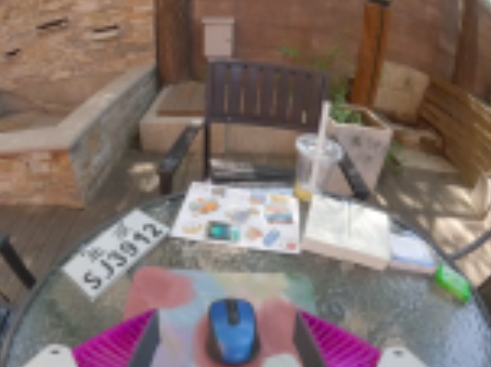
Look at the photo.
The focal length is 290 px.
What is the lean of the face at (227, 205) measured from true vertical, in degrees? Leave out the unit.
89

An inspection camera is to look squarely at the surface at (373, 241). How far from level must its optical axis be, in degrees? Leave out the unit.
90

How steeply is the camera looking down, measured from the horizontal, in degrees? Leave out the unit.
35

